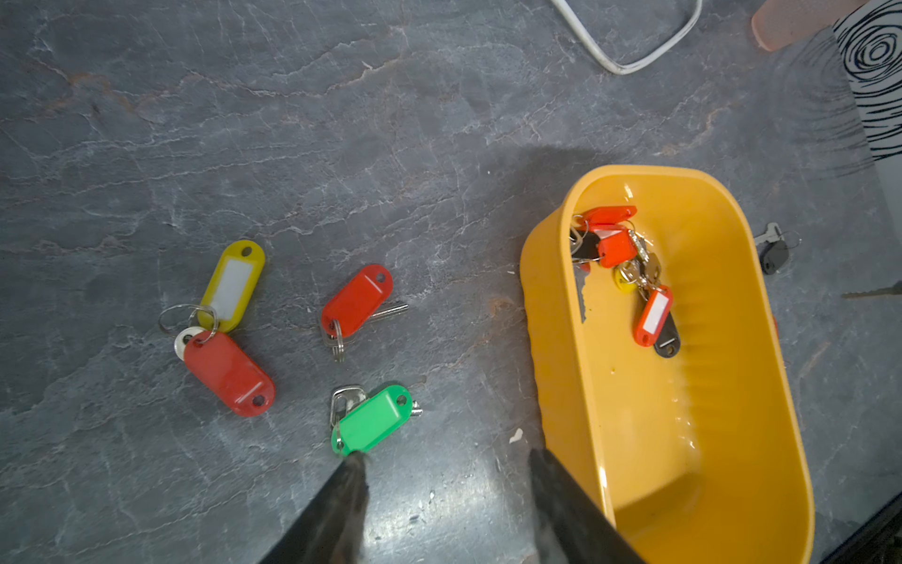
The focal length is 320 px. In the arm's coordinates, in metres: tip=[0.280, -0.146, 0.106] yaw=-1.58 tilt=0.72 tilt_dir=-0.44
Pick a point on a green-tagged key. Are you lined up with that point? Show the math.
Green-tagged key: pixel (374, 418)
Where the gripper would land if lowered straight down: (390, 406)
Gap right in the image ≈ -0.009 m
Gap up in the image ≈ -0.006 m
Image right, in the arm's axes = (cos(yaw), sin(yaw)) = (cos(-1.58), sin(-1.58)) = (-0.009, -1.000)
Image up, in the arm's axes = (-sin(yaw), cos(yaw)) = (1.000, -0.009)
Move = gap right × image right + gap up × image up = -0.009 × (-0.009, -1.000) + (-0.006) × (1.000, -0.009) = (-0.006, 0.009) m
Goal = tip + move = (0.280, -0.146) + (-0.006, 0.009) = (0.274, -0.137) m
Distance to move = √((-0.006)² + 0.009²) = 0.011 m
Lined up (within 0.02 m)? 0.011 < 0.02, so yes
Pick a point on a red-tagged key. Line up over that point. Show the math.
Red-tagged key: pixel (221, 365)
Where the gripper would land if lowered straight down: (390, 406)
Gap right in the image ≈ -0.086 m
Gap up in the image ≈ 0.024 m
Image right, in the arm's axes = (cos(yaw), sin(yaw)) = (cos(-1.58), sin(-1.58)) = (-0.009, -1.000)
Image up, in the arm's axes = (-sin(yaw), cos(yaw)) = (1.000, -0.009)
Move = gap right × image right + gap up × image up = -0.086 × (-0.009, -1.000) + 0.024 × (1.000, -0.009) = (0.025, 0.086) m
Goal = tip + move = (0.280, -0.146) + (0.025, 0.086) = (0.305, -0.060) m
Distance to move = √(0.025² + 0.086²) = 0.090 m
Lined up already (within 0.02 m)? 0.090 ≥ 0.02, so no
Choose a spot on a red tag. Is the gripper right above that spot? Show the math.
Red tag: pixel (649, 325)
Where the gripper would land if lowered straight down: (390, 406)
Gap right in the image ≈ 0.203 m
Gap up in the image ≈ 0.046 m
Image right, in the arm's axes = (cos(yaw), sin(yaw)) = (cos(-1.58), sin(-1.58)) = (-0.009, -1.000)
Image up, in the arm's axes = (-sin(yaw), cos(yaw)) = (1.000, -0.009)
Move = gap right × image right + gap up × image up = 0.203 × (-0.009, -1.000) + 0.046 × (1.000, -0.009) = (0.044, -0.203) m
Goal = tip + move = (0.280, -0.146) + (0.044, -0.203) = (0.324, -0.349) m
Distance to move = √(0.044² + (-0.203)²) = 0.208 m
Lined up (within 0.02 m)? 0.208 ≥ 0.02, so no
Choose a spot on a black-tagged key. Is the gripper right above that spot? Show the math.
Black-tagged key: pixel (775, 255)
Where the gripper would land if lowered straight down: (390, 406)
Gap right in the image ≈ 0.403 m
Gap up in the image ≈ 0.119 m
Image right, in the arm's axes = (cos(yaw), sin(yaw)) = (cos(-1.58), sin(-1.58)) = (-0.009, -1.000)
Image up, in the arm's axes = (-sin(yaw), cos(yaw)) = (1.000, -0.009)
Move = gap right × image right + gap up × image up = 0.403 × (-0.009, -1.000) + 0.119 × (1.000, -0.009) = (0.115, -0.404) m
Goal = tip + move = (0.280, -0.146) + (0.115, -0.404) = (0.395, -0.550) m
Distance to move = √(0.115² + (-0.404)²) = 0.420 m
Lined up (within 0.02 m)? 0.420 ≥ 0.02, so no
